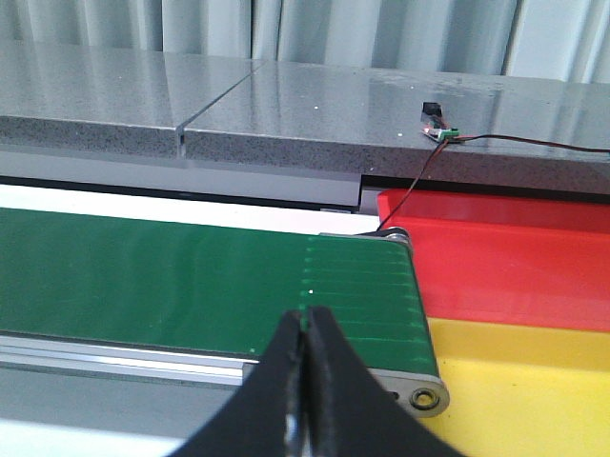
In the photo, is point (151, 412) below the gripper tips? yes
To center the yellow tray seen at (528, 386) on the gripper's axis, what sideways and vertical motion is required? right by 16.1 cm, down by 16.6 cm
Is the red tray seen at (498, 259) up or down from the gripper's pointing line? down
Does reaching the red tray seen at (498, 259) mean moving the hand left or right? right
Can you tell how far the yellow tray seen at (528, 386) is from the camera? 34.6 cm
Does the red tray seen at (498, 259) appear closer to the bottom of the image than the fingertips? no
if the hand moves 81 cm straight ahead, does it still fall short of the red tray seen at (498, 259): no
